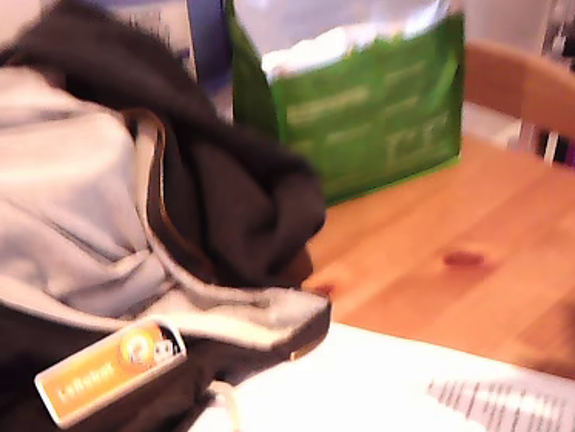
The estimate for the length of the orange label is 0.10 meters.
The orange label has a width of 0.04 meters.
The z-distance from the camera to the orange label is 0.46 meters.
